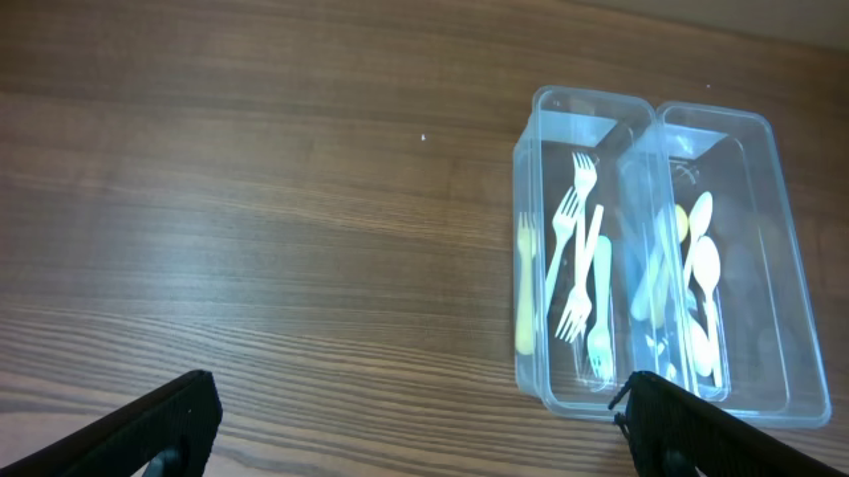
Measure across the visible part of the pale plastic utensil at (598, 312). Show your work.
True size ~ 15.4 cm
Edge pixels: (597, 240), (600, 378)
Size in the image = sqrt((600 - 597)**2 + (378 - 240)**2) = 138 px
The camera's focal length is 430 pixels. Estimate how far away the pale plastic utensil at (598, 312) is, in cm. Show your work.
Depth = focal length * true size / size in the image = 430 * 15.4 / 138 = 48.0 cm
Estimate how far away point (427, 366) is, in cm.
43.8
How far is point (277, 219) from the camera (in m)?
0.466
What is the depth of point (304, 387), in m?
0.419
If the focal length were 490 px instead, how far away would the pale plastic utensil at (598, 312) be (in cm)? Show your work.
Depth = focal length * true size / size in the image = 490 * 15.4 / 138 = 54.7 cm
